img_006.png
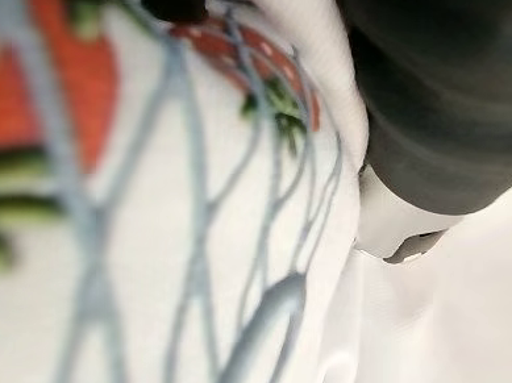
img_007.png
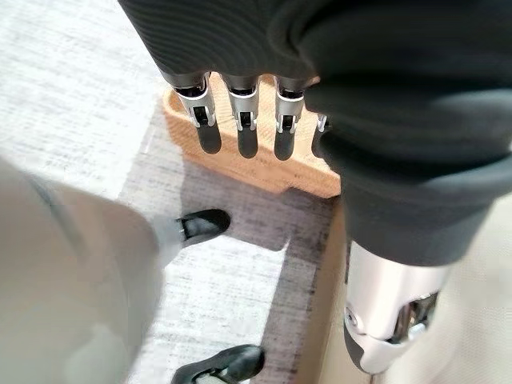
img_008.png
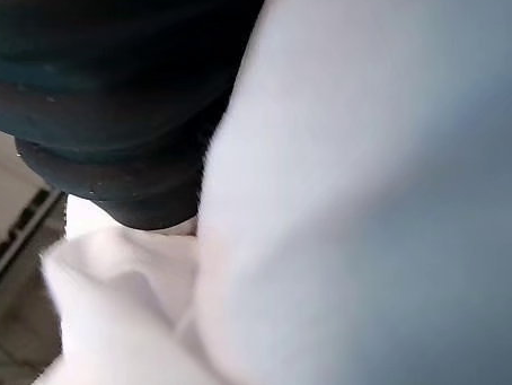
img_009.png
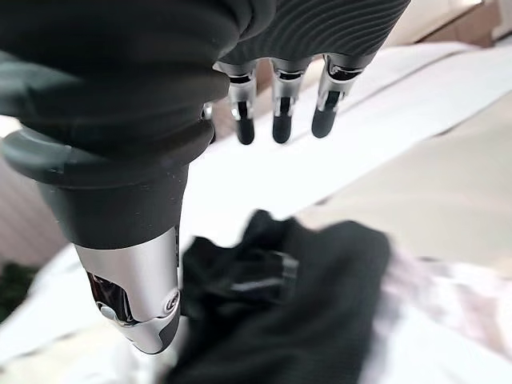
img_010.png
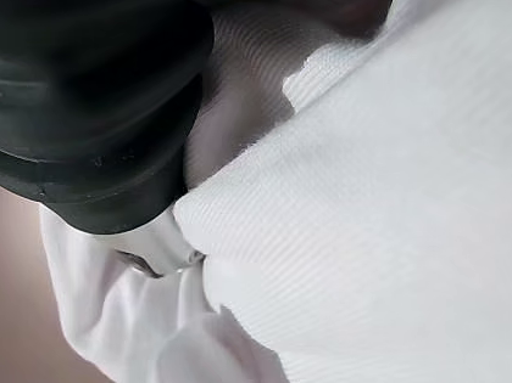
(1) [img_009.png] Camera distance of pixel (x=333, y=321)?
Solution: 0.144 m.
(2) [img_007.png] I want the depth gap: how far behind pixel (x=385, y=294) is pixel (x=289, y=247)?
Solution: 0.552 m.
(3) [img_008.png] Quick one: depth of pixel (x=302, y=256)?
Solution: 0.075 m.
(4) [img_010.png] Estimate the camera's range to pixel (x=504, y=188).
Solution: 0.059 m.
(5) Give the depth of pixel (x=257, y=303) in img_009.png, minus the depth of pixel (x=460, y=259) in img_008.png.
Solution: 0.099 m.
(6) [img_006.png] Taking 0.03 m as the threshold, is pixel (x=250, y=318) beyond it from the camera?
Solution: Yes.
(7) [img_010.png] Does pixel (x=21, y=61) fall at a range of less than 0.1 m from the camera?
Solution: Yes.
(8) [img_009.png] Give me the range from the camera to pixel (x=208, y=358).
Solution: 0.155 m.
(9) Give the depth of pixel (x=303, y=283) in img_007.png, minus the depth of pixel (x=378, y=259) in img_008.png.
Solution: 0.550 m.
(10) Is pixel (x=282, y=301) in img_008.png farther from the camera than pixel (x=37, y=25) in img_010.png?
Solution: Yes.
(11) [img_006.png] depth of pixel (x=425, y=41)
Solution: 0.071 m.
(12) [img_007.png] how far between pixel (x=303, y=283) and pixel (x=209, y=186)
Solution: 0.329 m.
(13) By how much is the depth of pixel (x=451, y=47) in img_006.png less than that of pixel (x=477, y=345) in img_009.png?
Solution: 0.074 m.
